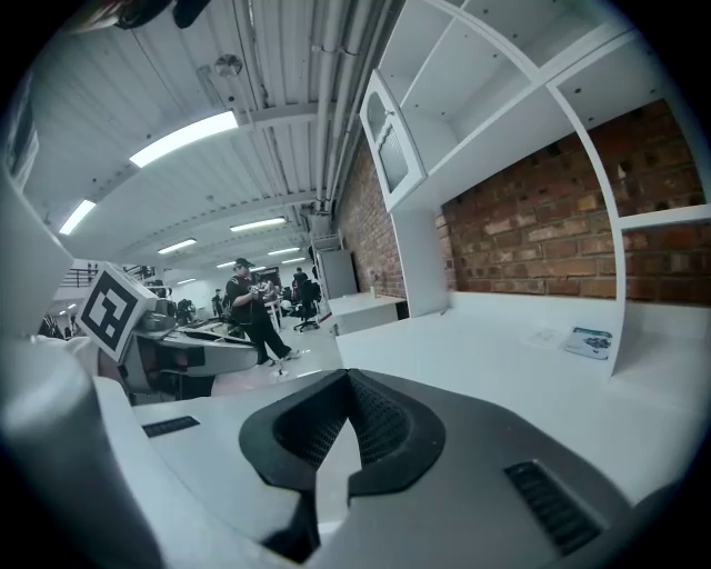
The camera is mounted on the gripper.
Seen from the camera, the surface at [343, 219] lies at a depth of two hundred ninety-four centimetres.
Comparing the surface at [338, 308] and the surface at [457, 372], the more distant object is the surface at [338, 308].
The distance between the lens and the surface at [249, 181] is two hundred twenty-four centimetres.
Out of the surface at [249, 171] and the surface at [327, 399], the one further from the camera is the surface at [249, 171].
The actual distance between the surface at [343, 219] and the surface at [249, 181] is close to one hundred seventy-six centimetres.
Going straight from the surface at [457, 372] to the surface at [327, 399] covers thirty-five centimetres.
